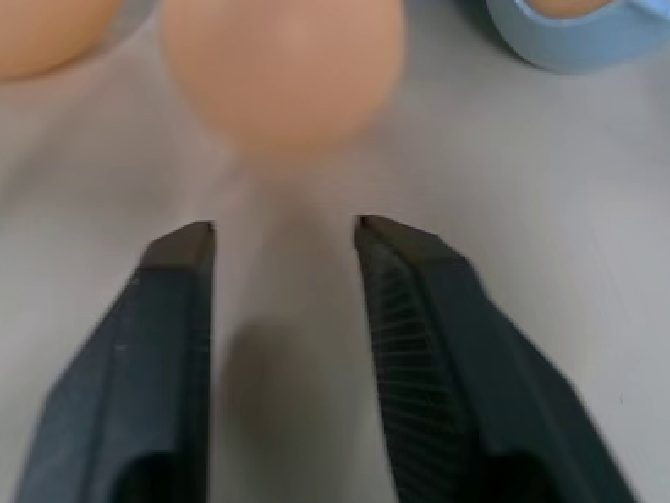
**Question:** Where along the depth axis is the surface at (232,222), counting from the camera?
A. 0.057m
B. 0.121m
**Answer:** B

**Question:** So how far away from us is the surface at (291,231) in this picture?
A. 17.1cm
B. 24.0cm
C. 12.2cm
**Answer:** C

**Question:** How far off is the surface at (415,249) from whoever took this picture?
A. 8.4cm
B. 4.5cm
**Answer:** A

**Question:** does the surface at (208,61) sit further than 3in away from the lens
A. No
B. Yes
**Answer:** B

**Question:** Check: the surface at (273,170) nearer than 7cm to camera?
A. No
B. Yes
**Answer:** A

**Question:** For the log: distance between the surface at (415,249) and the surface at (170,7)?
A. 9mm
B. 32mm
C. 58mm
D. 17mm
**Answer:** C

